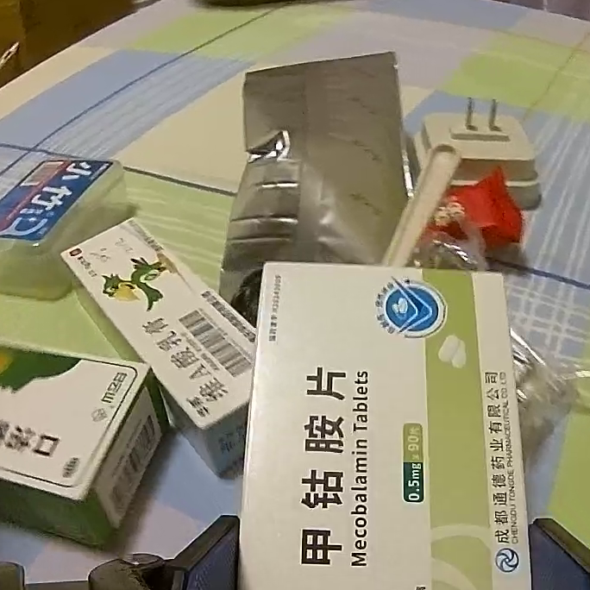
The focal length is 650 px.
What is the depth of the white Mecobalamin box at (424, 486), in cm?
13.9
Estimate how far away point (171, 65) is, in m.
0.454
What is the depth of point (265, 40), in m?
0.490
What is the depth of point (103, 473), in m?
0.177
